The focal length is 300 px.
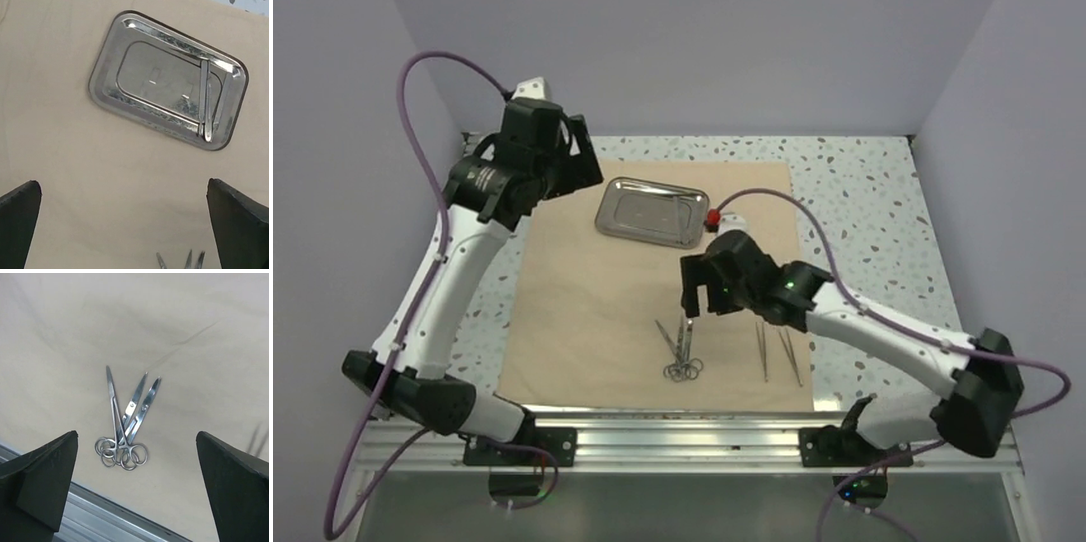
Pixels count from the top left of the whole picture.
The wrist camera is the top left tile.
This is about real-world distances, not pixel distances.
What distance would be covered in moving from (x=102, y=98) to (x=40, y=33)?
0.134 m

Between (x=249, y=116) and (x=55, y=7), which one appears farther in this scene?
(x=249, y=116)

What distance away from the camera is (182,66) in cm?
49.2

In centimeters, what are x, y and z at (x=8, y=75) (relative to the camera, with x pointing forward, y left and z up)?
(43.9, 18.2, 8.6)

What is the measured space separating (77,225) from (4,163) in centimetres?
13.5

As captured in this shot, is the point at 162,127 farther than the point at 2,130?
Yes

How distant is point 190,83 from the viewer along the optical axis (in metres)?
0.493

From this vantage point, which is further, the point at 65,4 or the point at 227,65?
the point at 227,65

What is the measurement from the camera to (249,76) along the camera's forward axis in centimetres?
51.7

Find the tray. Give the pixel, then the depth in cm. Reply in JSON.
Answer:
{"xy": [120, 82], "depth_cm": 47.0}

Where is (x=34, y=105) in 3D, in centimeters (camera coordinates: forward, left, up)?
(44.2, 14.5, 4.2)

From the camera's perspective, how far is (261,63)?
525 millimetres

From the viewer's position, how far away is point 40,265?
42.7cm

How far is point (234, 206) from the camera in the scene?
4.24 inches

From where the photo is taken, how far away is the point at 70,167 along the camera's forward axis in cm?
44.5

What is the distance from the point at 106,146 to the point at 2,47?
0.681 ft

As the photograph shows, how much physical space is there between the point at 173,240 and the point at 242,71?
301 millimetres

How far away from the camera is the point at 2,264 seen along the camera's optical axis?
104 mm
